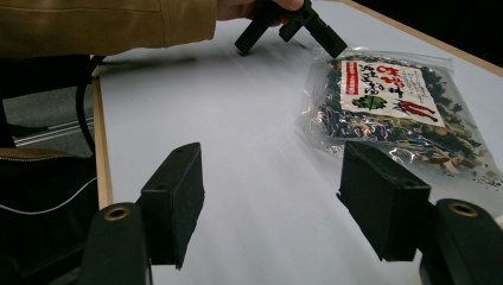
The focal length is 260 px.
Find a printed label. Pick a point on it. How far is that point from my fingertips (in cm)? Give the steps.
Where the fingertips would meet: at (271, 157), depth ≈ 11.2 cm
Printed label: at (383, 87), depth ≈ 29.4 cm
Forward = object depth − fingertip depth = 29.4 − 11.2 = 18.2 cm
Right of the fingertips ≈ 14.3 cm
Down from the fingertips ≈ -7.0 cm
Total distance = √(forward² + right² + down²) = √(18.2² + 14.3² + (-7.0)²) = 24.2 cm
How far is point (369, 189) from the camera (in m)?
0.081
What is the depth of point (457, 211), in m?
0.064
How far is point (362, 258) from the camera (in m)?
0.183
